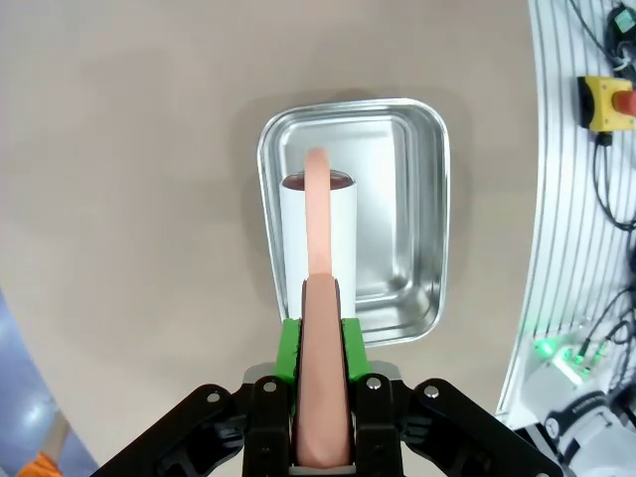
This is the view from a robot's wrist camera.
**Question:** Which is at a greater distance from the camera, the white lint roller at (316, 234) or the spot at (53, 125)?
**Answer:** The spot at (53, 125).

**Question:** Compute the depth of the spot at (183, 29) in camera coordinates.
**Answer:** 23.9 centimeters.

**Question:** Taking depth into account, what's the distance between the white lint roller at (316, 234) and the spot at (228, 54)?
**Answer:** 18.5 centimeters.

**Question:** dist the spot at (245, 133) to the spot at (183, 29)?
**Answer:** 10.4 centimeters.

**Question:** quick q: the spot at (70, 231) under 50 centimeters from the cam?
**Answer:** Yes.

